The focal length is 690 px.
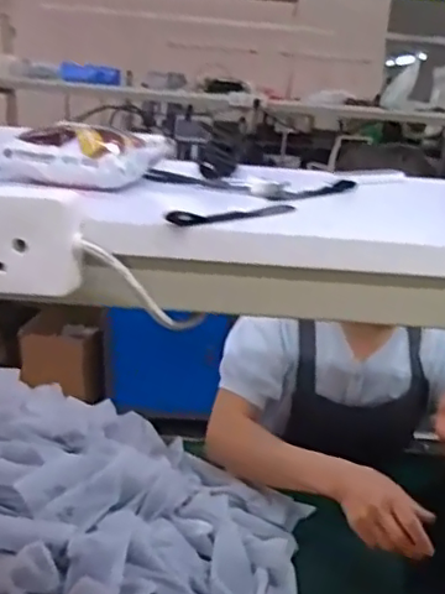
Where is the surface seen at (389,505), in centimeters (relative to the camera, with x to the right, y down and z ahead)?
(19.4, 24.2, 76.6)

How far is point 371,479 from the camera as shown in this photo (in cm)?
78.7

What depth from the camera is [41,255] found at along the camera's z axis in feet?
1.207

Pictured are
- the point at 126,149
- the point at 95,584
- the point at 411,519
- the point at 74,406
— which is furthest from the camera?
the point at 74,406

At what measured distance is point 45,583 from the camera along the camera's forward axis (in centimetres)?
69.5

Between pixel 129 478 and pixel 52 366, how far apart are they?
1.863 metres

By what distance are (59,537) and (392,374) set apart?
0.537 metres

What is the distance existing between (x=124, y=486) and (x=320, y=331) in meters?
0.374

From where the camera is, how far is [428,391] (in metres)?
1.032

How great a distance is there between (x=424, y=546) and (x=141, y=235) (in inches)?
21.60

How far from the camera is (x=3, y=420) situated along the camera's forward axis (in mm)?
902

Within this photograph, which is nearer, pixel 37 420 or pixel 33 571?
pixel 33 571

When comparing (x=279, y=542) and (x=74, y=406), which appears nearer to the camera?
(x=279, y=542)

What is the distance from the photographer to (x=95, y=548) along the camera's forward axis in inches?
28.10

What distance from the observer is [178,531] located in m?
0.807

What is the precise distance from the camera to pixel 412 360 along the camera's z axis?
1.038 m

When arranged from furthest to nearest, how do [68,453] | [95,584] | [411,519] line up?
1. [68,453]
2. [411,519]
3. [95,584]

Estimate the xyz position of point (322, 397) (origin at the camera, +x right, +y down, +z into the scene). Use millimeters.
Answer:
(156, 158, 1061)

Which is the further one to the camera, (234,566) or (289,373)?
(289,373)

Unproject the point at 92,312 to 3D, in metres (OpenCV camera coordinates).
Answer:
(-0.475, 0.066, 2.621)

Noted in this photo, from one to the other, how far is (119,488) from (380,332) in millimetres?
437

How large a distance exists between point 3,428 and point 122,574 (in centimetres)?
28.6

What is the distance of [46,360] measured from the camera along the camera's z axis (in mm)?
2644
